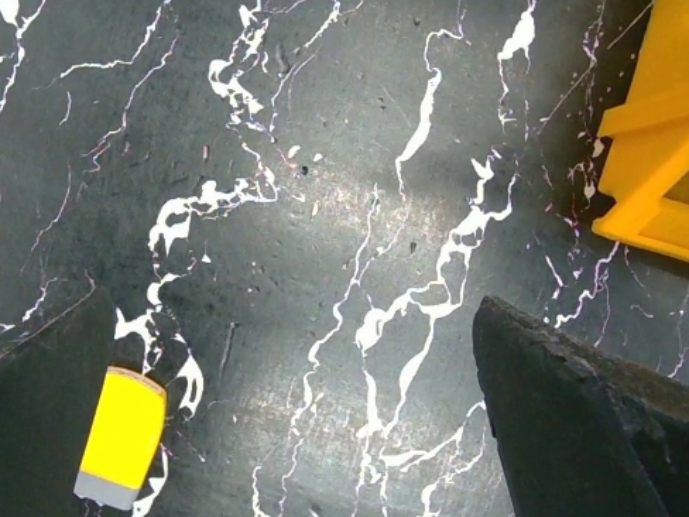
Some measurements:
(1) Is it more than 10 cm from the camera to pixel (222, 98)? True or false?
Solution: true
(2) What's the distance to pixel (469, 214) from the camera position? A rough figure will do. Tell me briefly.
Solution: Roughly 30 cm.
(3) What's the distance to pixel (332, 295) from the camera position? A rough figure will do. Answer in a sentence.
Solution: I'd estimate 29 cm.
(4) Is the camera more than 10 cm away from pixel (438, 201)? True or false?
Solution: true
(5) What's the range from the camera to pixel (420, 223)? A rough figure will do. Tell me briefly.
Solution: Approximately 30 cm.
